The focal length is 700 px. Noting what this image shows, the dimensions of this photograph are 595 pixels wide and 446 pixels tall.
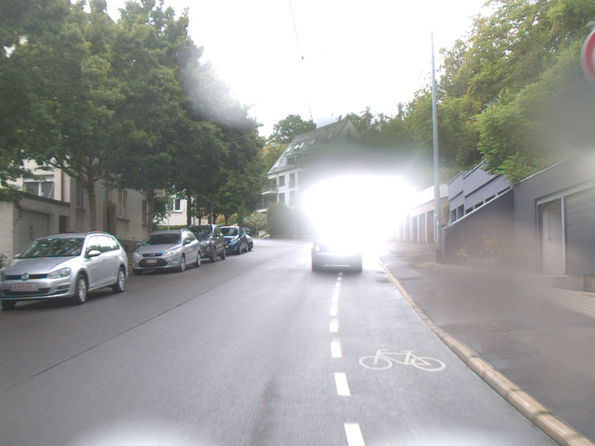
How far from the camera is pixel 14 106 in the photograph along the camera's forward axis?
1835cm

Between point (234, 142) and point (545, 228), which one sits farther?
point (234, 142)

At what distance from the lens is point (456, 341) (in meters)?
9.11

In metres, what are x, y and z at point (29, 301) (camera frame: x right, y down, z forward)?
(-5.44, 1.51, 14.04)

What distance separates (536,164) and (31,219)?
1996cm

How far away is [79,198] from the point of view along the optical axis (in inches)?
1284

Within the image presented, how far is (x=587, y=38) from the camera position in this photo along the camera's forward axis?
582 cm

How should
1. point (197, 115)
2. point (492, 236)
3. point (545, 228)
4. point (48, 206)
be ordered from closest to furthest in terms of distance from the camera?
1. point (545, 228)
2. point (492, 236)
3. point (48, 206)
4. point (197, 115)

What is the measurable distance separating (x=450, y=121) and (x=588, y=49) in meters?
52.8

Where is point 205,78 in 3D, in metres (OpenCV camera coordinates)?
(-4.02, -5.99, 30.35)

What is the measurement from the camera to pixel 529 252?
2481 centimetres

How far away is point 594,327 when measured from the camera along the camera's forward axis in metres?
9.79

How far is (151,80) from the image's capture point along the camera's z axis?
23.9 metres

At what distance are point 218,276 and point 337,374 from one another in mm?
14003

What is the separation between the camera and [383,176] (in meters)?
78.8

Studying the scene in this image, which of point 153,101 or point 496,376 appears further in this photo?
point 153,101

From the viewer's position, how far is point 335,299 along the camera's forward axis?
14.9 metres

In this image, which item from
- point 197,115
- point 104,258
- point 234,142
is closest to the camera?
point 104,258

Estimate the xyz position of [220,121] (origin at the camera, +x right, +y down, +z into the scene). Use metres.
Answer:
(-4.07, -5.15, 36.94)

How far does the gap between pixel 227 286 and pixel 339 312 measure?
5.47 meters

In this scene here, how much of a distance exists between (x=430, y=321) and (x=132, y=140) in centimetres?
1500

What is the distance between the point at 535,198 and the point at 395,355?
17.5m

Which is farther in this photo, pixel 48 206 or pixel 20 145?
pixel 48 206
